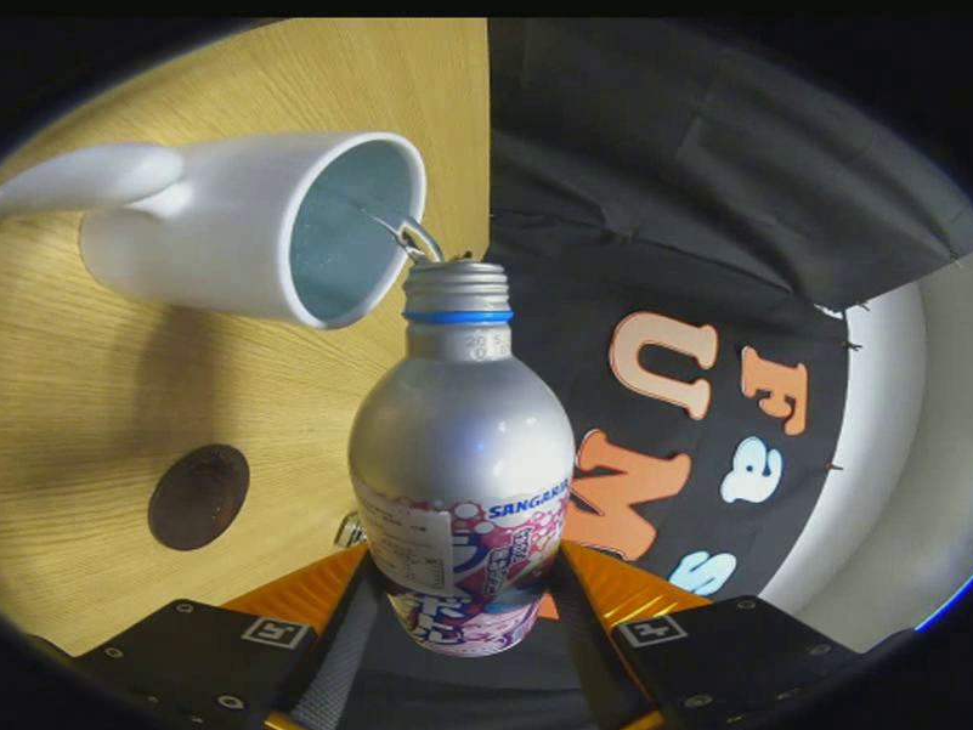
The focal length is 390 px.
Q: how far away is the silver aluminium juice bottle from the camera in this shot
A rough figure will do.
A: In camera coordinates, the silver aluminium juice bottle has a depth of 4 inches.
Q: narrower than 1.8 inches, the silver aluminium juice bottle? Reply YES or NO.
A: NO
